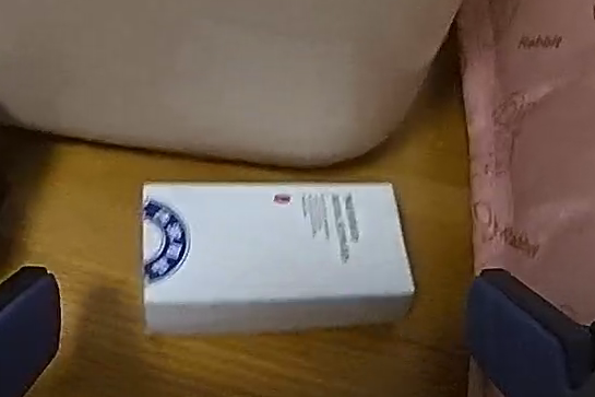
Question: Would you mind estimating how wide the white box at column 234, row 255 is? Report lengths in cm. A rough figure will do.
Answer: 3 centimeters wide.

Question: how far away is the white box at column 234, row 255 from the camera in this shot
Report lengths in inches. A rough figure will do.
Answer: It's 7 inches away.

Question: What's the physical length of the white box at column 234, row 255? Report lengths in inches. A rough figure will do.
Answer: Estimated 2 inches.

